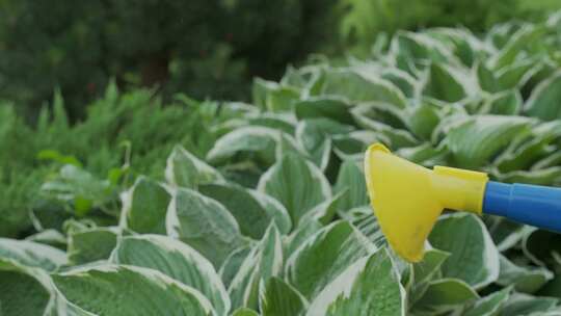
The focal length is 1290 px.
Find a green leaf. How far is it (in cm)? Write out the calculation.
Location: (325, 257)
Edge pixels: (290, 283), (359, 233)
Apparent size = √((359 − 290)² + (283 − 233)²) = 85 px
Physical size ≈ 8.1 cm
Distance = focal length × physical size / apparent size = 1290 × 8.1 / 85 = 122.9 cm
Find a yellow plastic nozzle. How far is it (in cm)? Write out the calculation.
Location: (417, 198)
Edge pixels: (369, 194), (482, 201)
Apparent size = √((482 − 369)² + (201 − 194)²) = 113 px
Physical size ≈ 8.8 cm
Distance = focal length × physical size / apparent size = 1290 × 8.8 / 113 = 100.5 cm
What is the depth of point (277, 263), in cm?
121.5
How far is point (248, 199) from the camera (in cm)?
142.5
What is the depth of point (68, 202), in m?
1.609
